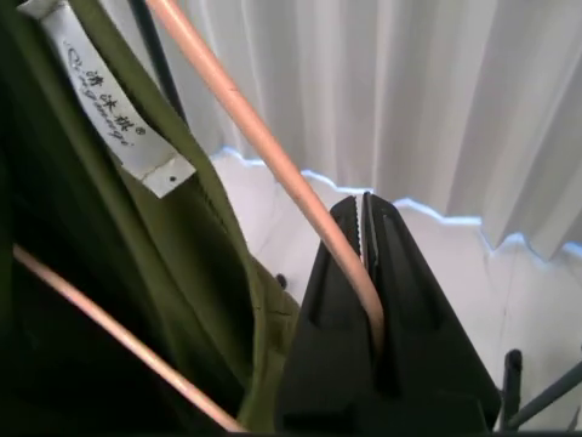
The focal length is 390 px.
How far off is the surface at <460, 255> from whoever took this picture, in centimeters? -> about 127.5 cm
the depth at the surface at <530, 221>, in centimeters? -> about 118.5 cm
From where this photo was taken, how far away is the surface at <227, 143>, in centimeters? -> about 172.6 cm
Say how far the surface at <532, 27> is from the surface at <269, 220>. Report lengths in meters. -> about 0.995 m
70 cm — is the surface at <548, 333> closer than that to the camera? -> no
